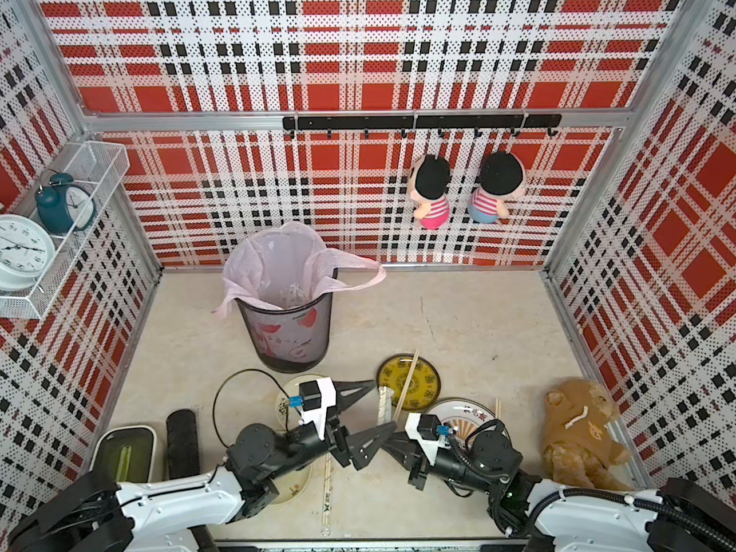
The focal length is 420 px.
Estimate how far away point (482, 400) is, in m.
0.96
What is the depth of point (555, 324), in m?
1.10
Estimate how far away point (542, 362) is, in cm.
103.2
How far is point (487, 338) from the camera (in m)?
1.08
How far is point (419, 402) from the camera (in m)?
0.95
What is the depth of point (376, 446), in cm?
61.8
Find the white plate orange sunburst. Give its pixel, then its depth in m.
(462, 415), 0.934 m
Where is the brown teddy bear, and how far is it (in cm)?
(579, 448), 79.6 cm
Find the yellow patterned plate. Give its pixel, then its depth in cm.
(424, 389), 98.3 cm
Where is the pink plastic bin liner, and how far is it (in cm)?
(289, 264), 96.0 cm
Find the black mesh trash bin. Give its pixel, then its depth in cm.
(286, 339), 88.8 cm
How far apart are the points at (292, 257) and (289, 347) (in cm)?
21.0
